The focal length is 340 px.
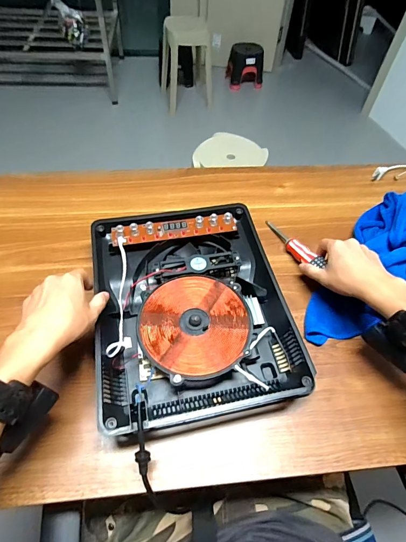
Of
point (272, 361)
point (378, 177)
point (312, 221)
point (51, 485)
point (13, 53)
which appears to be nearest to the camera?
point (51, 485)

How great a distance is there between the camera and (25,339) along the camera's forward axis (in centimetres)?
35.5

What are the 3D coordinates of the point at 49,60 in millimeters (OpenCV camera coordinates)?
(-1004, -1377, 2213)

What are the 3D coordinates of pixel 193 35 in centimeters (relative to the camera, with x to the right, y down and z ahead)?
(-5.7, -143.2, 206.0)

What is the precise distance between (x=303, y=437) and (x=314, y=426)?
21 mm

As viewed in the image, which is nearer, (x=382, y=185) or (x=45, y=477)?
(x=45, y=477)

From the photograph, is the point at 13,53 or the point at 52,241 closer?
the point at 52,241

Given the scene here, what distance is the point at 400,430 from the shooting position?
0.454 meters

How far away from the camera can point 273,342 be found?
497 mm

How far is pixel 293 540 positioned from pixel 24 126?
8.580ft

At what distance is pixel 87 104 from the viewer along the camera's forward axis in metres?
2.296

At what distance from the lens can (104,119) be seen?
224.4cm

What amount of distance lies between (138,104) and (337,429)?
237.1 centimetres

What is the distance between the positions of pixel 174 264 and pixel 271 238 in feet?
0.682

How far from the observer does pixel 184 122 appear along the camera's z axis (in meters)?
2.295

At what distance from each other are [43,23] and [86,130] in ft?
2.179

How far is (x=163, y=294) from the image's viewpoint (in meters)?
0.496

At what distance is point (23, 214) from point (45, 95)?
6.858 ft

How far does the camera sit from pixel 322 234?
660 millimetres

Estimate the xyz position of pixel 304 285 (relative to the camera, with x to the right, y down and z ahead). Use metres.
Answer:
(0.174, 0.025, 0.582)

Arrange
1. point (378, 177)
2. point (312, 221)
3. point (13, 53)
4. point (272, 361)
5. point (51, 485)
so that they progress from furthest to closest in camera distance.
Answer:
point (13, 53) → point (378, 177) → point (312, 221) → point (272, 361) → point (51, 485)

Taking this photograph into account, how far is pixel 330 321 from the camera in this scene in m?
0.536

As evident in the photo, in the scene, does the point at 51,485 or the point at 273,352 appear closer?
the point at 51,485
